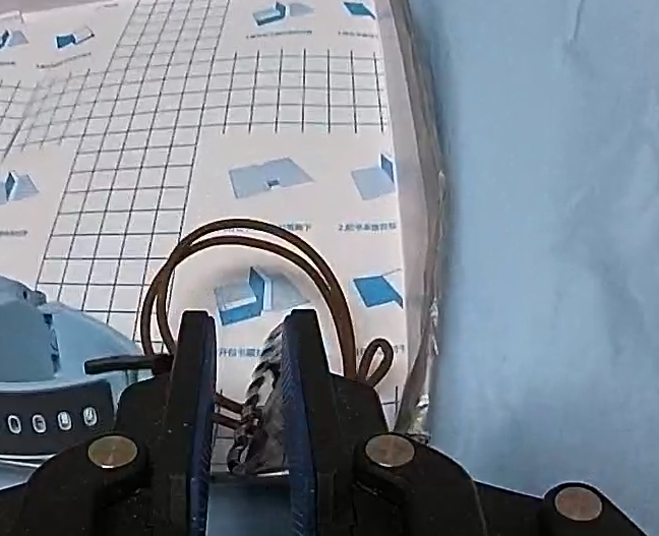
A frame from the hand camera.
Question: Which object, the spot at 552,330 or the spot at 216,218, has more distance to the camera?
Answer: spot at 216,218

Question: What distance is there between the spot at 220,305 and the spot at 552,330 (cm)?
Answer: 9.6

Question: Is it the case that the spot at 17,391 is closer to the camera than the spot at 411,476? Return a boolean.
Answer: false

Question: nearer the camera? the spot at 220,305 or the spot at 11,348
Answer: spot at 11,348

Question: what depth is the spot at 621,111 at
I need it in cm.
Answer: 18.3

